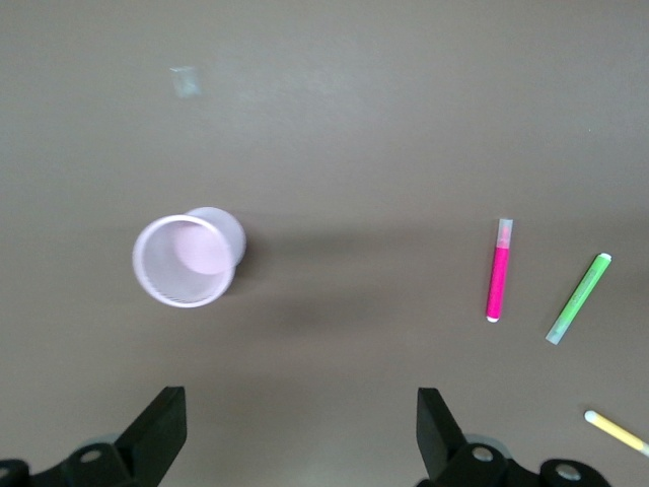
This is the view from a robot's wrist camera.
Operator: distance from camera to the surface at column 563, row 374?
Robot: Roughly 53.0 centimeters.
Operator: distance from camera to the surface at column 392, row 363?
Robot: Roughly 51.0 centimeters.
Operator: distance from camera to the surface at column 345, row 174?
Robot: Roughly 45.2 centimeters.
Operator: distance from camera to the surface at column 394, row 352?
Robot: Roughly 50.7 centimeters.
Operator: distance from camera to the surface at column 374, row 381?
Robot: Roughly 51.4 centimeters.
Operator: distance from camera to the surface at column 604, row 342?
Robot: Roughly 52.3 centimeters.
